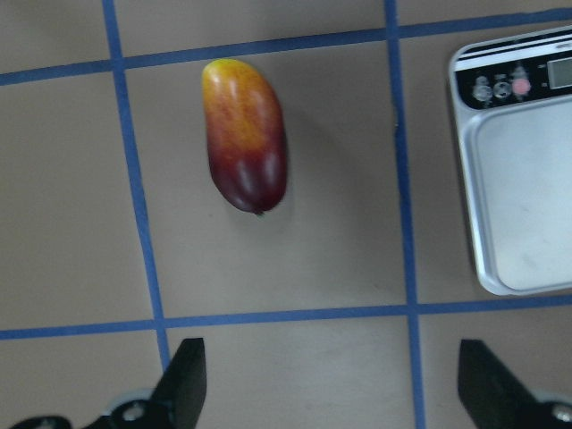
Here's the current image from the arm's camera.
With the gripper opened to 10 centimetres, will the mango located at (246, 135) fit between the fingers?
yes
What's the range from the camera to the mango located at (246, 135)?
Depth: 30.8 centimetres.
